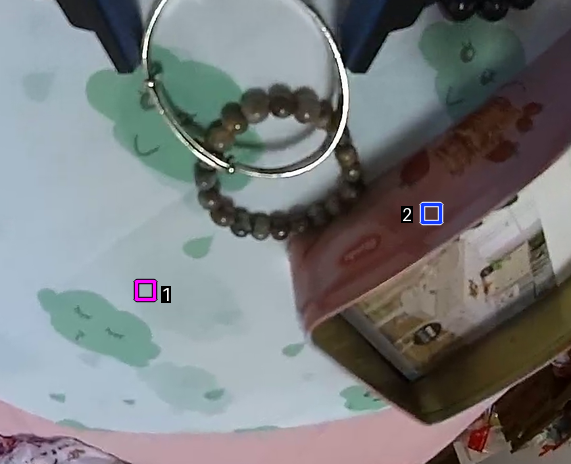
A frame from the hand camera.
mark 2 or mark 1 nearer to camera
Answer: mark 2
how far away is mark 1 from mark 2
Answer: 0.121 m
